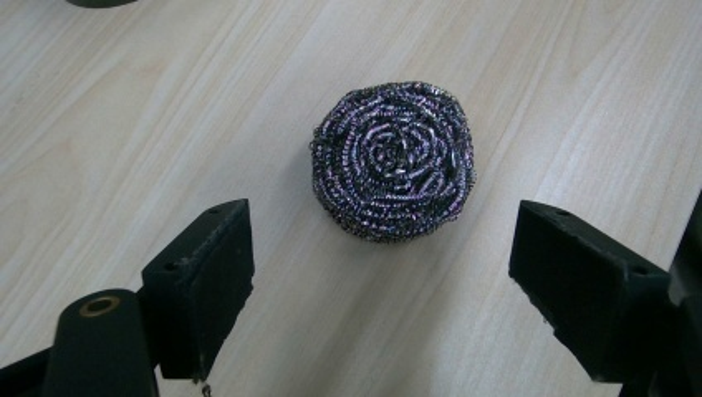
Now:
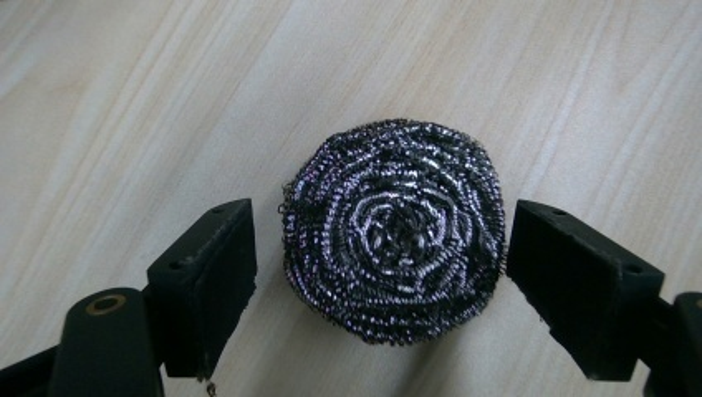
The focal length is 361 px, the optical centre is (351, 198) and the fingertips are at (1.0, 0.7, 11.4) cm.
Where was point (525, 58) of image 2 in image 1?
[498, 55]
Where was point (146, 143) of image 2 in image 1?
[207, 110]
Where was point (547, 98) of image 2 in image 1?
[515, 84]
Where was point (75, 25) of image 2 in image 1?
[158, 26]
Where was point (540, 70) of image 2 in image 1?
[509, 63]
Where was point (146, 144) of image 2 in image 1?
[206, 111]
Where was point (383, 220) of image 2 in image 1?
[385, 143]
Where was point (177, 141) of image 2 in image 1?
[230, 109]
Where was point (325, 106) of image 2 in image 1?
[344, 86]
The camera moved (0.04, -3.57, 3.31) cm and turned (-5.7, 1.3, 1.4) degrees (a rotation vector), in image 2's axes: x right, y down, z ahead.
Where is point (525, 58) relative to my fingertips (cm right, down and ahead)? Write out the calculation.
Same point in image 1: (498, 55)
Lens distortion: small
Without the rotation = (498, 55) rotated by (5.7, -1.3, -1.4) degrees = (491, 9)
Shift in y = 9 - 58 = -49 px
Pixels from centre = 9 - 198 = -189 px
Depth = (focal length * move down - pixels from centre * move ahead) / shift = (361 * (-3.57) - (-189) * 3.31) / (-49) = (-1288.77 - (-625.59)) / (-49) = -663.18 / (-49) = 13.5 cm
Right of the camera = (x - centre x) * depth / focal length = (525 - 351) * 13.5 / 361 = 6.5 cm
Down from the camera = (y - centre y) * depth / focal length = (58 - 198) * 13.5 / 361 = -5.2 cm
From the fingertips = (right, down, depth) - fingertips = (6.5, -5.2, 13.5) - (1.0, 0.7, 11.4) = (5.5, -5.9, 2.1) cm
If I closed now, would that point be between the fingertips? no
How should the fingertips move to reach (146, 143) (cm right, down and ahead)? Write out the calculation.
Same point in image 1: (207, 110)
Lens distortion: small
Without the rotation = (207, 110) rotated by (5.7, -1.3, -1.4) degrees = (190, 74)
Shift in y = 74 - 143 = -69 px
Pixels from centre = 74 - 198 = -124 px
Depth = (focal length * move down - pixels from centre * move ahead) / shift = (361 * (-3.57) - (-124) * 3.31) / (-69) = (-1288.77 - (-410.44)) / (-69) = -878.33 / (-69) = 12.7 cm
Right of the camera = (x - centre x) * depth / focal length = (146 - 351) * 12.7 / 361 = -7.2 cm
Down from the camera = (y - centre y) * depth / focal length = (143 - 198) * 12.7 / 361 = -1.9 cm
From the fingertips = (right, down, depth) - fingertips = (-7.2, -1.9, 12.7) - (1.0, 0.7, 11.4) = (-8.2, -2.6, 1.3) cm
If I closed now, would that point be between the fingertips? no
